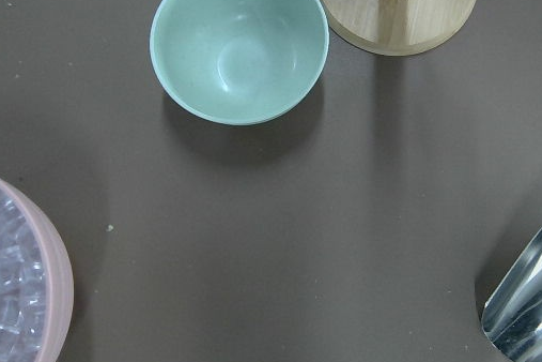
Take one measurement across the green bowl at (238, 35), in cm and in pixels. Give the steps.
True span ≈ 13.3 cm
Opposite edges: (150, 41), (327, 41)
Span in pixels = 327 − 150 = 177 px
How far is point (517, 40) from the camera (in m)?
0.435
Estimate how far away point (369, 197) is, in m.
0.405
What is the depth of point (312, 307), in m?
0.386
